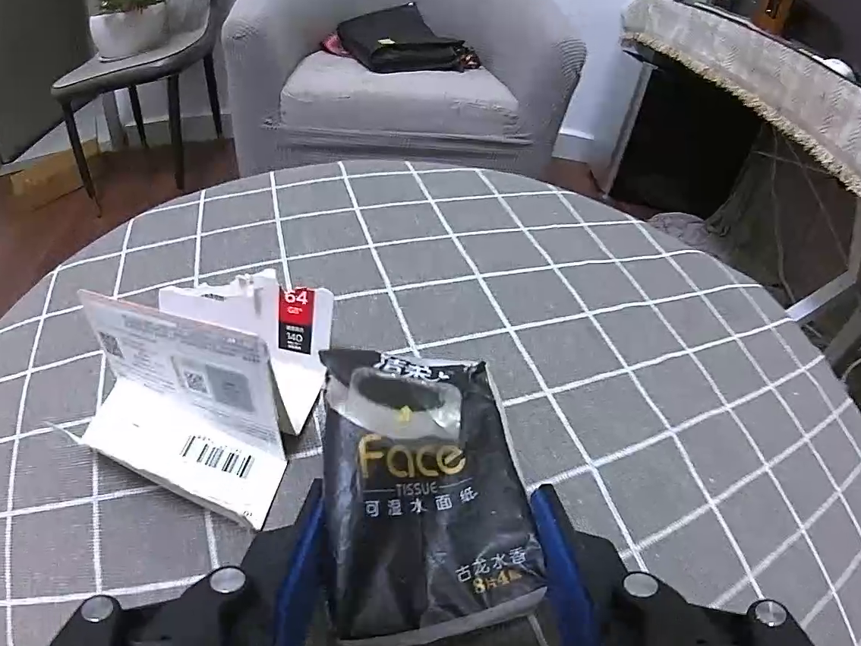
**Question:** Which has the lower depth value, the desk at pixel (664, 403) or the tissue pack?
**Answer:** The tissue pack.

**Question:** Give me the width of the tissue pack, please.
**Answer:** Roughly 5.0 centimeters.

